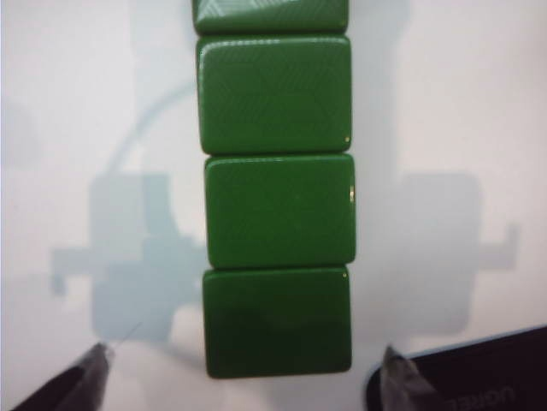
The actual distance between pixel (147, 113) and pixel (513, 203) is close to 0.15 m.
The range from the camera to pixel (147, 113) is 0.15 m.
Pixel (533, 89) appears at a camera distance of 0.15 m.
